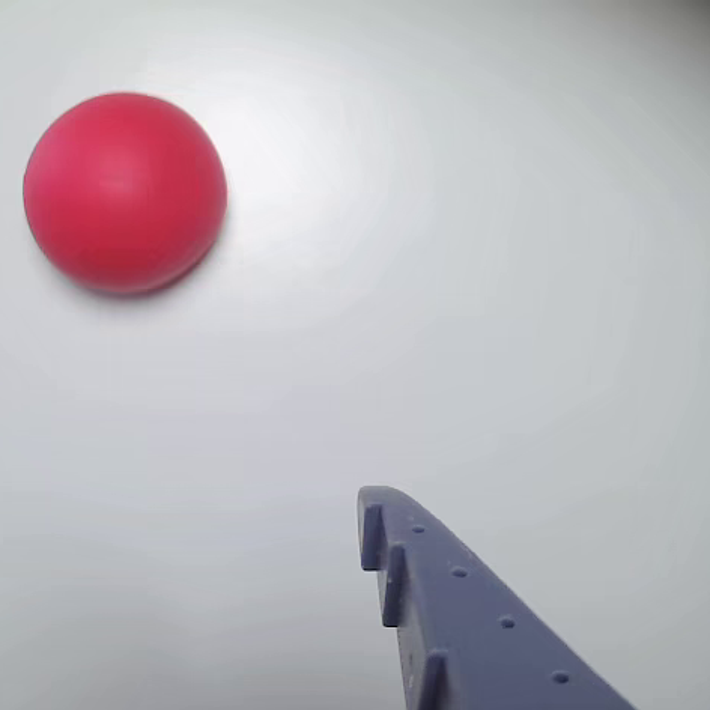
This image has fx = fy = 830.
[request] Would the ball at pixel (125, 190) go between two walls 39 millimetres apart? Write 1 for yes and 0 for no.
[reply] 0
